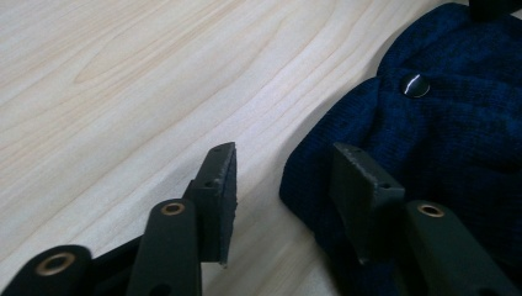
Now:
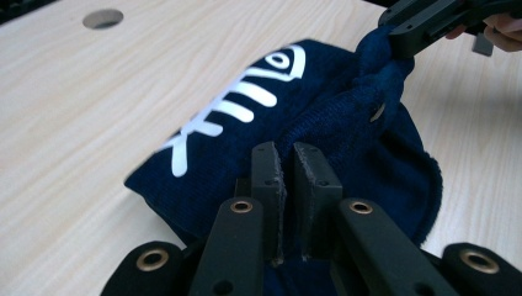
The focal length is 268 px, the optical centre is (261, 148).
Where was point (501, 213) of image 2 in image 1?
out of view
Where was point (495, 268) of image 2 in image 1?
on the gripper
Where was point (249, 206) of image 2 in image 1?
on the gripper
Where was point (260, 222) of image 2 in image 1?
on the gripper
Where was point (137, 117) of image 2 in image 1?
[258, 85]
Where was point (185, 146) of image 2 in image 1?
moved
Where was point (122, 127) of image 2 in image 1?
[234, 100]
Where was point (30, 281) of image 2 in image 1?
out of view
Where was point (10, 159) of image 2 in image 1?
[47, 133]
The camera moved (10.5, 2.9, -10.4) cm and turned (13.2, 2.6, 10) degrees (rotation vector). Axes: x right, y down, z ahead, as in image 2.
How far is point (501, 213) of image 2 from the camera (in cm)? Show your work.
Same point in image 1: out of view, so can't triangulate
Depth: about 20.9 cm
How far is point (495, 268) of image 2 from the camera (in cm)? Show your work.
Same point in image 1: it moves with the camera, so can't triangulate
Depth: about 5.4 cm
